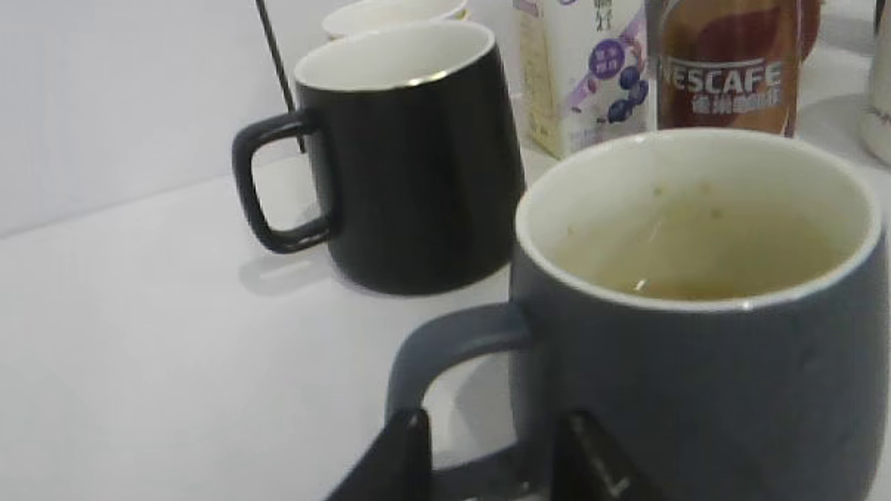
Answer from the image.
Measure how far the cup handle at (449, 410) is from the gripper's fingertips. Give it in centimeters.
11.5 cm
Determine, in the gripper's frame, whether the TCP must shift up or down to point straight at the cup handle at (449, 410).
down
